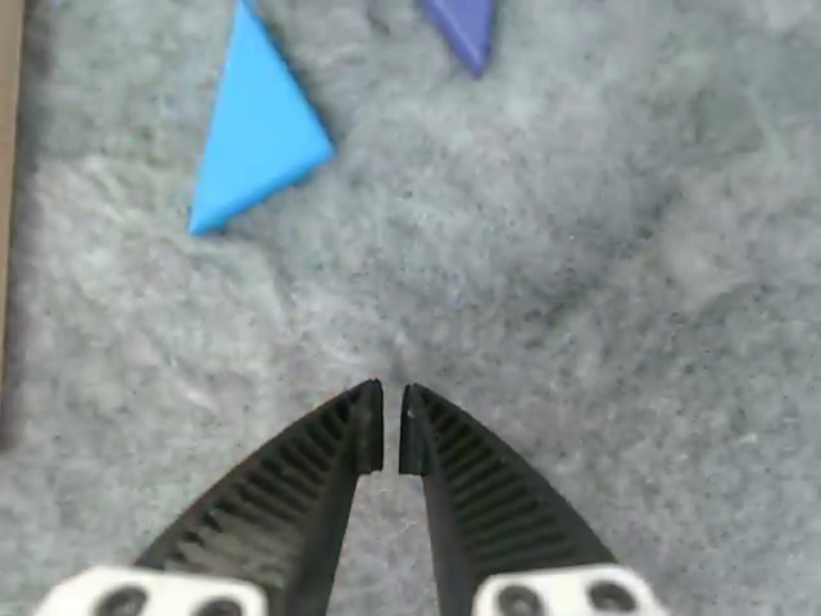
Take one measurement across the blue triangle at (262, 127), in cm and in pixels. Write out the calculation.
Physical size ≈ 2.4 cm
Endpoints: (212, 116), (331, 143)
Size in pixels = sqrt((331 - 212)^2 + (143 - 116)^2) = 122 px
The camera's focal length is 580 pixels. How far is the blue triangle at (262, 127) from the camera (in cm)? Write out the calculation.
Depth = focal length * physical size / size in pixels = 580 * 2.4 / 122 = 11.4 cm
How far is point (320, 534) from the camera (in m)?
0.089
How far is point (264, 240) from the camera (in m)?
0.128
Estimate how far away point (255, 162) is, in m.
0.118
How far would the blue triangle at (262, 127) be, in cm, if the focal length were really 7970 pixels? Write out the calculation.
Depth = focal length * physical size / size in pixels = 7970 * 2.4 / 122 = 156.8 cm
